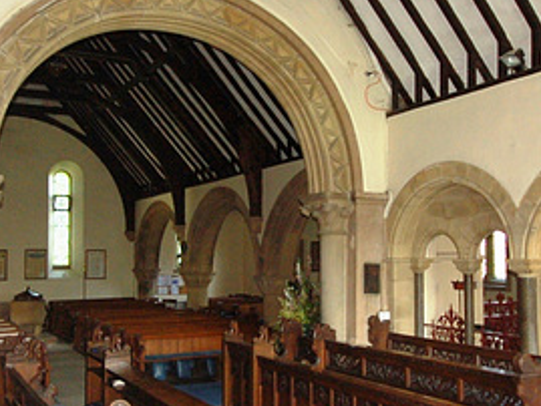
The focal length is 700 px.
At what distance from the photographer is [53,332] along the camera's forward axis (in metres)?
15.5

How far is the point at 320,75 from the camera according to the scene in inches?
331

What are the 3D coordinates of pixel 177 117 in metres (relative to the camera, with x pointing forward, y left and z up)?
(13.09, 1.72, 1.59)

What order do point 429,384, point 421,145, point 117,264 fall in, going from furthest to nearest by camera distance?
point 117,264 > point 421,145 > point 429,384

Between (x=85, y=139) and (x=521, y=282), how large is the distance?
43.8 feet

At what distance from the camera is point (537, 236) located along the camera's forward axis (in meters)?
6.77

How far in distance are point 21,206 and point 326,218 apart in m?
11.0

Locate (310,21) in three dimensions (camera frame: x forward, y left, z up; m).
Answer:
(8.37, -0.49, 2.18)

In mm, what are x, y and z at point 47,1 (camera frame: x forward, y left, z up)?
(7017, 2214, 2010)

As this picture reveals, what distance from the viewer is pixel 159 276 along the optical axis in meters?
17.7

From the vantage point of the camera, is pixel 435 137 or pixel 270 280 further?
pixel 270 280

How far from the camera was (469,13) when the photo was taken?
23.7 ft

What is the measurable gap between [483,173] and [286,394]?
130 inches

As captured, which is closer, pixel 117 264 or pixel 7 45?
pixel 7 45

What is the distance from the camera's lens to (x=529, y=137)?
22.4ft

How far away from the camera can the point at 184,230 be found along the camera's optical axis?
15219mm

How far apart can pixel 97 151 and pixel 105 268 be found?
119 inches

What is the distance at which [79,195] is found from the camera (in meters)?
18.0

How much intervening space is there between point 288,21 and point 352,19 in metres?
0.80

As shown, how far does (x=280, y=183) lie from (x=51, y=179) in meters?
8.32

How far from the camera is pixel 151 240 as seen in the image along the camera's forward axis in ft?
57.5

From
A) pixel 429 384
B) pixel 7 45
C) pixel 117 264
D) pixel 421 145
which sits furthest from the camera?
pixel 117 264

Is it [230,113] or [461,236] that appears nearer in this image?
[461,236]
